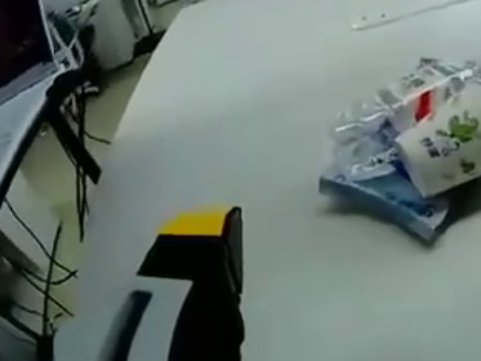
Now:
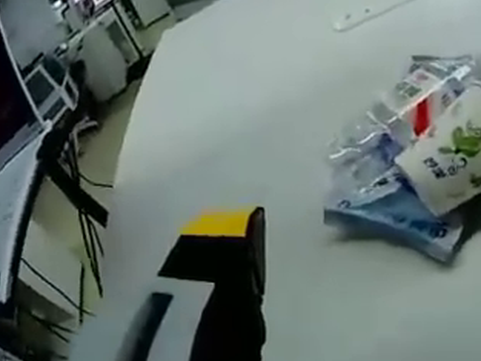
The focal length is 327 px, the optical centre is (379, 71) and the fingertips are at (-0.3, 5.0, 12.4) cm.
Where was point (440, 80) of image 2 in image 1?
[444, 77]
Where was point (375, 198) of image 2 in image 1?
[370, 177]
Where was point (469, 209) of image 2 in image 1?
[457, 194]
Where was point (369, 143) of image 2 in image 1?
[372, 123]
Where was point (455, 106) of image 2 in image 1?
[455, 99]
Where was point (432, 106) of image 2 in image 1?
[435, 97]
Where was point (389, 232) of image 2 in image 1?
[380, 206]
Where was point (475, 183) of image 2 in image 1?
[465, 168]
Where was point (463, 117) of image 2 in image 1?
[461, 108]
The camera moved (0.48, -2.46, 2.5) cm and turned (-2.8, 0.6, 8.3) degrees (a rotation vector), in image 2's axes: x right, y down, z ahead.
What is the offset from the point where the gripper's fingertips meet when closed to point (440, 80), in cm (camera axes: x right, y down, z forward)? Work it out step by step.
In image 1: (444, 77)
Lens distortion: small
With the camera's turn undone = (444, 77) rotated by (2.8, -0.6, -8.3) degrees = (440, 52)
Parallax in y = 52 - 80 = -28 px
Pixels from centre = 52 - 71 = -19 px
Depth = (focal length × move down - pixels from centre × move ahead) / parallax = (327 × (-2.46) - (-19) × 2.5) / (-28) = (-804.42 - (-47.5)) / (-28) = -756.92 / (-28) = 27.0 cm
Right of the camera = (x - centre x) × depth / focal length = (440 - 379) × 27.0 / 327 = 5.0 cm
Down from the camera = (y - centre y) × depth / focal length = (80 - 71) × 27.0 / 327 = 0.7 cm
From the fingertips = (right, down, depth) - fingertips = (5.0, 0.7, 27.0) - (-0.3, 5.0, 12.4) = (5.3, -4.3, 14.6) cm
Between the fingers? no
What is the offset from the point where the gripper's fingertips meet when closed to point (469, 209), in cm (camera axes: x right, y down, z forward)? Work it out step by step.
In image 1: (457, 194)
Lens distortion: too large to triangulate
Depth by eye ≈ 23.1 cm
Right of the camera ≈ 7.0 cm
Down from the camera ≈ 10.7 cm
From the fingertips = (right, down, depth) - fingertips = (7.0, 10.7, 23.1) - (-0.3, 5.0, 12.4) = (7.3, 5.7, 10.7) cm
Between the fingers? no
